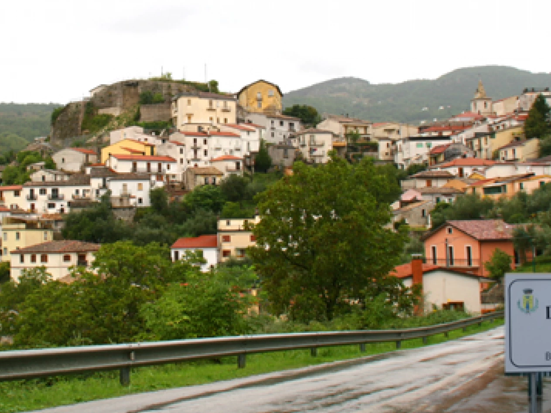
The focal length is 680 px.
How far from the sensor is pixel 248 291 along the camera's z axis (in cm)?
1696

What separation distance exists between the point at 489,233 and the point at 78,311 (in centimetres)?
3889

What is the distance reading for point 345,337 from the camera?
17899mm

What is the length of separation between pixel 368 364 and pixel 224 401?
6507 millimetres

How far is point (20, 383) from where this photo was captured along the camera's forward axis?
9905 mm

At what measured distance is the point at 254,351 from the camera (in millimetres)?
13337

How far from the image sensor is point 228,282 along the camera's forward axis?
1597 cm

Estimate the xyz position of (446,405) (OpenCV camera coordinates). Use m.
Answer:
(1.98, 2.31, 7.91)

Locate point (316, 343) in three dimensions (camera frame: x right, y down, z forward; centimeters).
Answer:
(95, 321, 1601)

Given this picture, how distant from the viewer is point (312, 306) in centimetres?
2736

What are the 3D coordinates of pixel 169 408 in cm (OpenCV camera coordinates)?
(-123, 234, 783)

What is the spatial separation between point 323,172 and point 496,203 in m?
54.8

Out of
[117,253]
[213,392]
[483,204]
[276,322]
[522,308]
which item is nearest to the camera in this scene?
[522,308]

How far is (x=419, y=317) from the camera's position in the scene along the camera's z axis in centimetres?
3229

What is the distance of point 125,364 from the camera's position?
33.2 ft

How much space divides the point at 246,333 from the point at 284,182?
13913 millimetres

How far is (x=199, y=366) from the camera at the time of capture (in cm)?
1359

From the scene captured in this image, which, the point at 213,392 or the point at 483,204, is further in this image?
the point at 483,204

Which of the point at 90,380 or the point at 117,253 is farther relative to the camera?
the point at 117,253

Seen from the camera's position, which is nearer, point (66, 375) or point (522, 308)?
point (522, 308)

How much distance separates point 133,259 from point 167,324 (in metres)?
22.2

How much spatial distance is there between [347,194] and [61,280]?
5300 cm

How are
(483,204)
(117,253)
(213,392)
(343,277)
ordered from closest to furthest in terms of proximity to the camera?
(213,392), (343,277), (117,253), (483,204)
